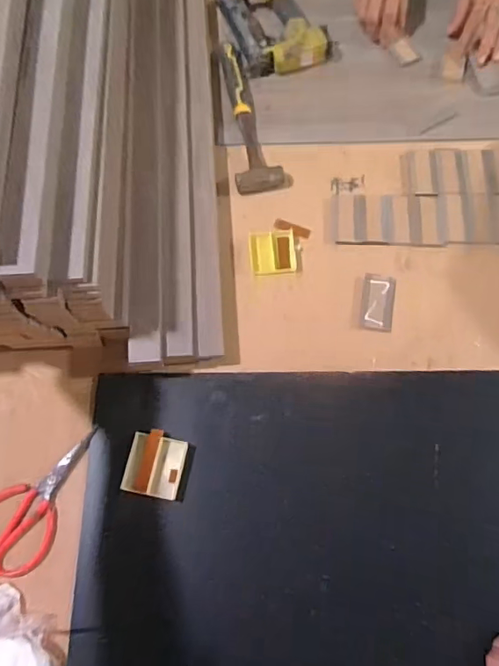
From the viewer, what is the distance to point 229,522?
0.621 metres

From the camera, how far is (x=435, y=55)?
808 millimetres

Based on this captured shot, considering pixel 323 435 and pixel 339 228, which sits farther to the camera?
pixel 339 228

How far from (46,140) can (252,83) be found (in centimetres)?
40.9

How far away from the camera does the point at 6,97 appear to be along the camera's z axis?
1.715ft

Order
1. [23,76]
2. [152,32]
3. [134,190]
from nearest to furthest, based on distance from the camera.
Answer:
[23,76], [134,190], [152,32]

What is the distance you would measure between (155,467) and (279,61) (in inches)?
25.36

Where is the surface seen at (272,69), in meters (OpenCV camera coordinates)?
(0.038, -0.427, 0.809)

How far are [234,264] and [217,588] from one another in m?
0.419

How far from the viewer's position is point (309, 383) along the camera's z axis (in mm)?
649

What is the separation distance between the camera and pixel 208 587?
596 millimetres

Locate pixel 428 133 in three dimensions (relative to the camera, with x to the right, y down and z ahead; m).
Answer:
(0.276, -0.307, 0.769)

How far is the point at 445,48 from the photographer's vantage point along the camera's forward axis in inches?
31.58

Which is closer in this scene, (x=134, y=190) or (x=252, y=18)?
(x=134, y=190)

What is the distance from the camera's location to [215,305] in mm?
673

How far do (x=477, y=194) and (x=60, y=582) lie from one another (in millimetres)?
760

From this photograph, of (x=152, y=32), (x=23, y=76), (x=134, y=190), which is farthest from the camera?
(x=152, y=32)

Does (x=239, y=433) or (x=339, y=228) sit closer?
(x=239, y=433)

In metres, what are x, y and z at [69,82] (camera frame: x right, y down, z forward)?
(-0.218, -0.305, 0.606)

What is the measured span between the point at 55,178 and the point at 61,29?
19.5 centimetres

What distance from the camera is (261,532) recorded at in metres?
0.626

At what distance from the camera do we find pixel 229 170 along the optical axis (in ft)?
2.497
